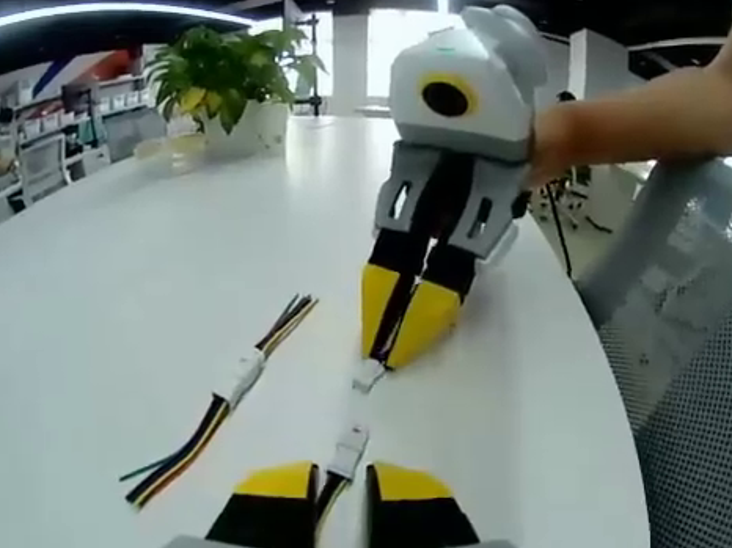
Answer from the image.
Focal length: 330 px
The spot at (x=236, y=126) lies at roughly 59.5 cm from the camera.
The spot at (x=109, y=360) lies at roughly 15.5 cm from the camera.
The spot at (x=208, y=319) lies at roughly 19.5 cm from the camera.
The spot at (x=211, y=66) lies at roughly 51.2 cm from the camera.
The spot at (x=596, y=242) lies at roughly 261.5 cm from the camera.
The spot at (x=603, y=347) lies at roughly 20.8 cm from the camera.
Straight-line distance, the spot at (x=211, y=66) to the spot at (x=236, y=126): 14.6 cm.
